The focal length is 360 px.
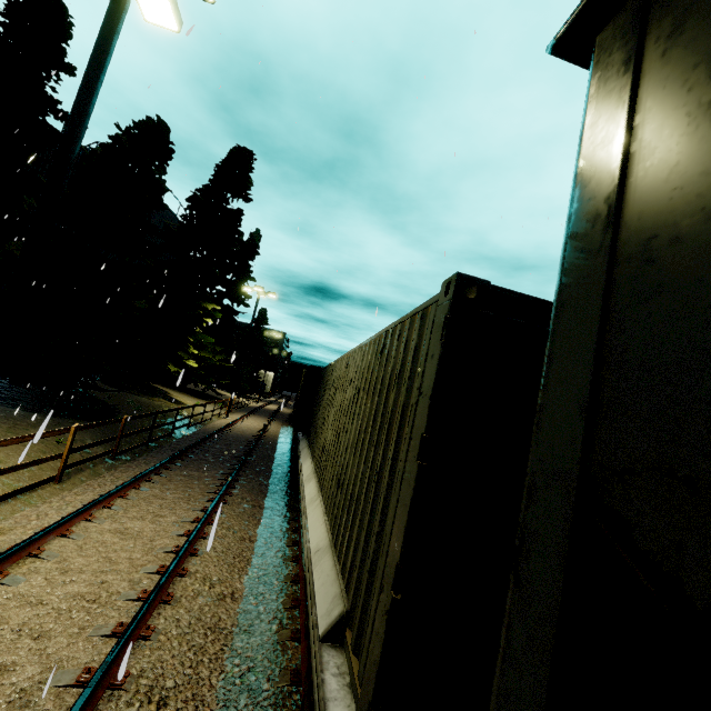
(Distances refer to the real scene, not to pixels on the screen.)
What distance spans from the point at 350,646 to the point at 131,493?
7.87m

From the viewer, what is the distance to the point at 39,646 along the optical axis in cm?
378

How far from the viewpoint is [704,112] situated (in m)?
0.59

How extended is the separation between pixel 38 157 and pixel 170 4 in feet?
51.2

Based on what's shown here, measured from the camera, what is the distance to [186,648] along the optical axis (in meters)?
4.21

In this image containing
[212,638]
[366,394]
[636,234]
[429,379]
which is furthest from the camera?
[212,638]

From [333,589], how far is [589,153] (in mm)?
3404

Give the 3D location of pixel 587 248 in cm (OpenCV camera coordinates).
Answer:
(50, -23, 77)

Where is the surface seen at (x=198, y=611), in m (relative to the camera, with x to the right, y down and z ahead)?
(-2.16, 3.51, 4.88)

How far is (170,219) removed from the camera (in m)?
25.7

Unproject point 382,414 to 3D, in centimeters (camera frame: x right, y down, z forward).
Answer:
(24, 53, 317)

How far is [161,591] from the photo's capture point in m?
4.96

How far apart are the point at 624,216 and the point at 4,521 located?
30.1 feet

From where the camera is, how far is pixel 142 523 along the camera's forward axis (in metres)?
7.00

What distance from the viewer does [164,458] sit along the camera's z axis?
11.9 metres

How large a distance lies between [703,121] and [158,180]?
18770 mm

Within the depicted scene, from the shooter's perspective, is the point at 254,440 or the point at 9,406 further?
the point at 254,440

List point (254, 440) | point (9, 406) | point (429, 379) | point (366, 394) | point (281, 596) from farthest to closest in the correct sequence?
1. point (254, 440)
2. point (9, 406)
3. point (281, 596)
4. point (366, 394)
5. point (429, 379)

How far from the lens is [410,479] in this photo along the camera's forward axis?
6.67 feet

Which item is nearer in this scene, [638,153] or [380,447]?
[638,153]

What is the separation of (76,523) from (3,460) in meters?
3.13

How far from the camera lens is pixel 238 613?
5.14 m

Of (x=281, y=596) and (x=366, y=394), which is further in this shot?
(x=281, y=596)
